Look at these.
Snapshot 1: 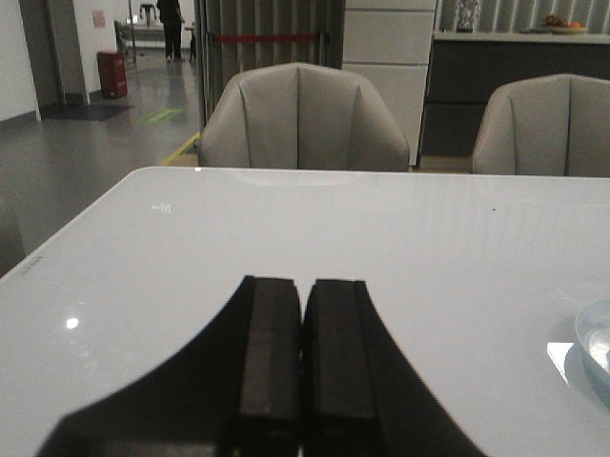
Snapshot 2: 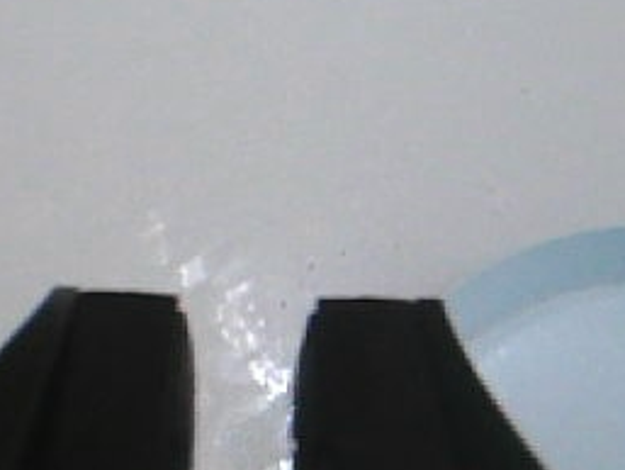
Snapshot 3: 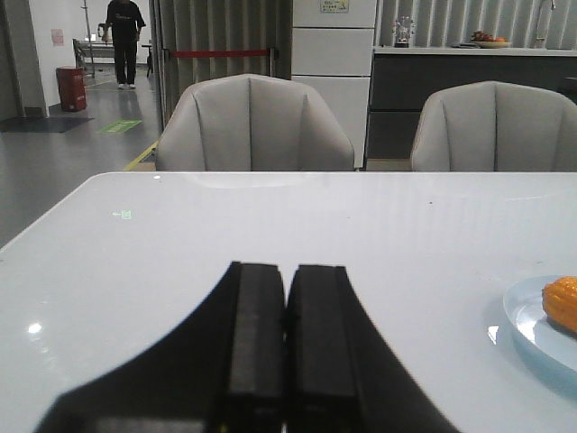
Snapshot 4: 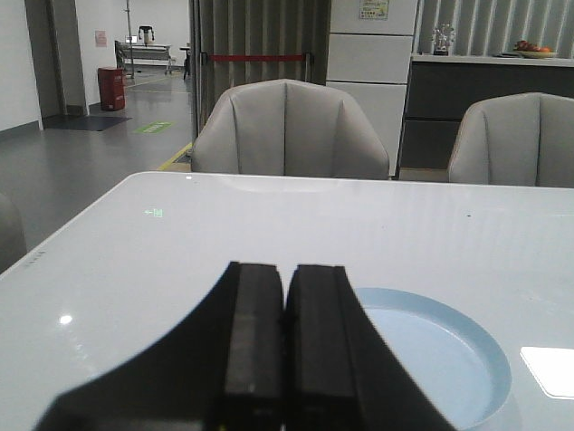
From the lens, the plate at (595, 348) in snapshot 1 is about 422 mm away.
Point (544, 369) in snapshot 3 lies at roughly 380 mm from the camera.
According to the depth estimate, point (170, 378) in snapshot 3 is 70 mm from the camera.
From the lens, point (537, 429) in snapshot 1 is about 337 mm away.
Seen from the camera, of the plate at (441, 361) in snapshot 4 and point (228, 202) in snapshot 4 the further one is point (228, 202) in snapshot 4.
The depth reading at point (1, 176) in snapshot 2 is 461 mm.
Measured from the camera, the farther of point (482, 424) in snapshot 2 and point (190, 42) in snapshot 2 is point (190, 42) in snapshot 2.
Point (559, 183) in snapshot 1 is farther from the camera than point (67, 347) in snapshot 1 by 449 mm.
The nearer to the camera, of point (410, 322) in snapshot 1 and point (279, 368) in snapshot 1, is point (279, 368) in snapshot 1.
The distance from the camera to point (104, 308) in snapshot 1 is 470 mm.
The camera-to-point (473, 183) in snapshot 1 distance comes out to 853 mm.
